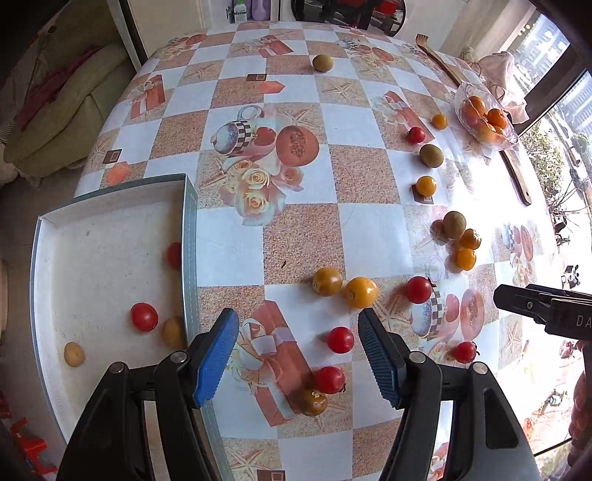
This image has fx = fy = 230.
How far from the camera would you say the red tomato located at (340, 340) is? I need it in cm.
approximately 15.3 centimeters
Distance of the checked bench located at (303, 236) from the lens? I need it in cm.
approximately 18.5 centimeters
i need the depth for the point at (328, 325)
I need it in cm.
approximately 17.0 centimeters
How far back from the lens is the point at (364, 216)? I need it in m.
approximately 0.193 meters
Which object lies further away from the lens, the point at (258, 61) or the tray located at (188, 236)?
the point at (258, 61)
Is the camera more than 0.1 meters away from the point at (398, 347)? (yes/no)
no
